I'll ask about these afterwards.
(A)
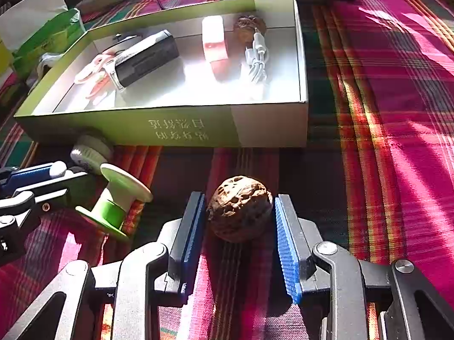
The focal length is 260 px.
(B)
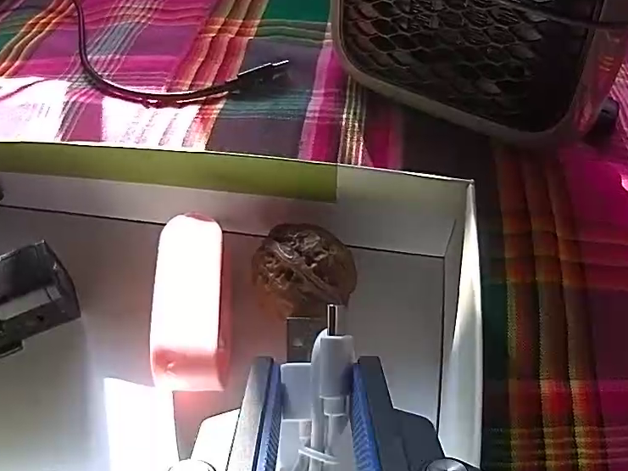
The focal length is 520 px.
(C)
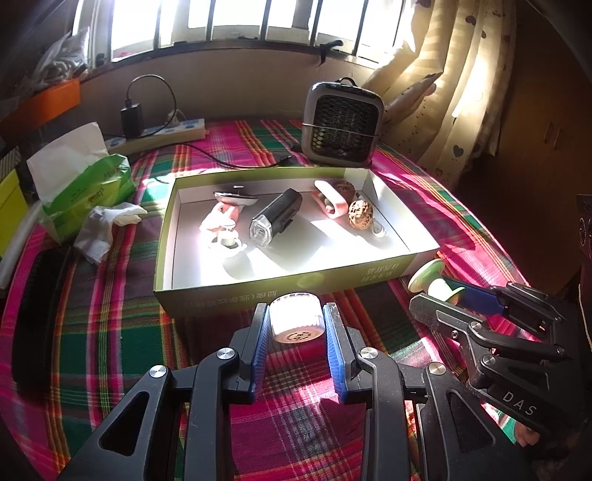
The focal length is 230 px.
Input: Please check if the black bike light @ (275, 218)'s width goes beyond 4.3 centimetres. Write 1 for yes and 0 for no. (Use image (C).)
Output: 0
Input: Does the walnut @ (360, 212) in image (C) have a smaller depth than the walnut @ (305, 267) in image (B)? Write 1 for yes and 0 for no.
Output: 0
